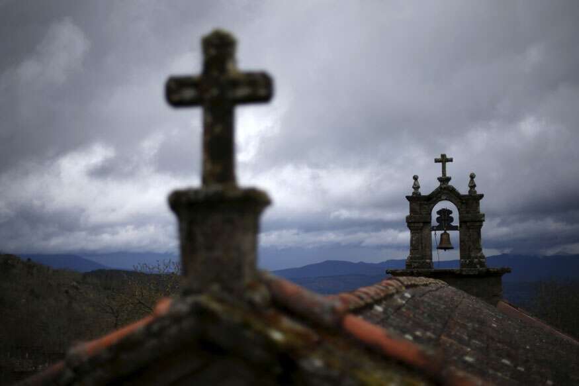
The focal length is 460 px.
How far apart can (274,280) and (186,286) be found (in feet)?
1.84

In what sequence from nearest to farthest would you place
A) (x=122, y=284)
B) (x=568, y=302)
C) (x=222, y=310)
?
(x=222, y=310) → (x=568, y=302) → (x=122, y=284)

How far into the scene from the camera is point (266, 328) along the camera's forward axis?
2613 mm

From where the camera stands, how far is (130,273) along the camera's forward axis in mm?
56938

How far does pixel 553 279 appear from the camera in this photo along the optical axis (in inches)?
1877

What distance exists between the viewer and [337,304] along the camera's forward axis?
2910 millimetres

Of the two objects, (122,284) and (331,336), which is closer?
(331,336)

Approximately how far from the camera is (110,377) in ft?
9.85

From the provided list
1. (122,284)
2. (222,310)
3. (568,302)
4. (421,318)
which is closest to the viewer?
(222,310)

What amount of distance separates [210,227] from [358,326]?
115 cm

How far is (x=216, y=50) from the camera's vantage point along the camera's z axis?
3107 mm

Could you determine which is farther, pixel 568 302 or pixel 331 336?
pixel 568 302

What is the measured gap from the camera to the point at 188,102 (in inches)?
124

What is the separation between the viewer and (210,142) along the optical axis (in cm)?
300

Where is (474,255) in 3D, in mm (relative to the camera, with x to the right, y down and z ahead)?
(6155, 2096, 15352)

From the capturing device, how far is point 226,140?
2994mm

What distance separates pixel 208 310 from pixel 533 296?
49074mm

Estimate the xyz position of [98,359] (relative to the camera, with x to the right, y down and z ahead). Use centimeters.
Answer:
(-124, 109, 300)

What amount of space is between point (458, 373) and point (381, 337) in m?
0.74

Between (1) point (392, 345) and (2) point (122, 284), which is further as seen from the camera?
(2) point (122, 284)

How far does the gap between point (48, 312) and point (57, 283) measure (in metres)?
6.87

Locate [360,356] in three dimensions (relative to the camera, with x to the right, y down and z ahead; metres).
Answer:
(0.42, 0.98, 2.76)

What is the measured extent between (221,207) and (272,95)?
83cm
